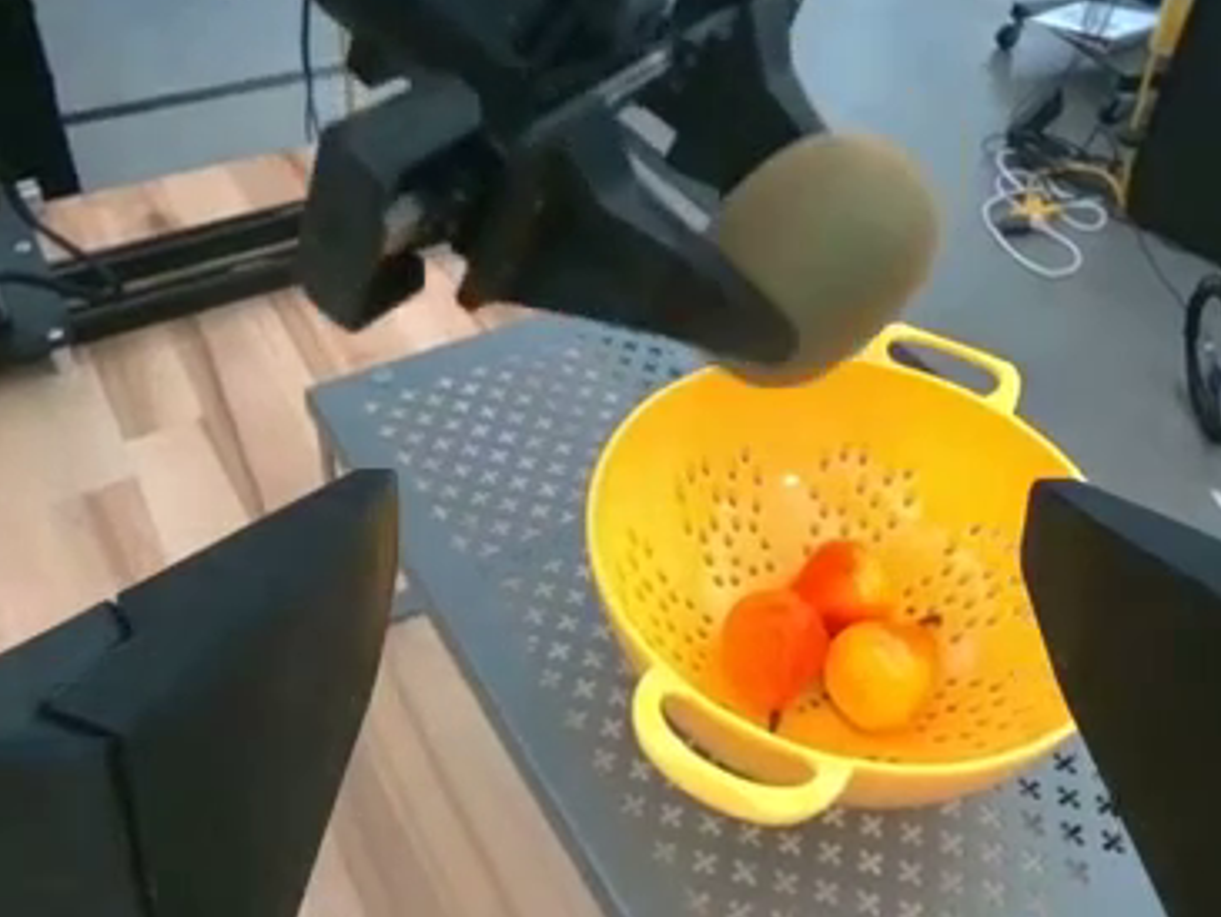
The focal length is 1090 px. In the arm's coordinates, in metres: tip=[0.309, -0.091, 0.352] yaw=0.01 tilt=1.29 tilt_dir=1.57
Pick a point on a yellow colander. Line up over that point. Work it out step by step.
Yellow colander: pixel (707, 543)
Going straight down, the gripper lands: below the picture
Gap right in the picture ≈ 0.023 m
Gap up in the picture ≈ 0.172 m
Picture right, in the arm's axes = (cos(yaw), sin(yaw)) = (cos(0.01), sin(0.01)) = (1.000, 0.010)
Picture up, in the arm's axes = (-sin(yaw), cos(yaw)) = (-0.010, 1.000)
Move = gap right · picture right + gap up · picture up = 0.023 · (1.000, 0.010) + 0.172 · (-0.010, 1.000) = (0.021, 0.172) m
New position = tip + move = (0.309, -0.091) + (0.021, 0.172) = (0.330, 0.081) m
Distance to move = √(0.021² + 0.172²) = 0.173 m
Lined up to begin with (within 0.02 m)? 0.173 ≥ 0.02, so no
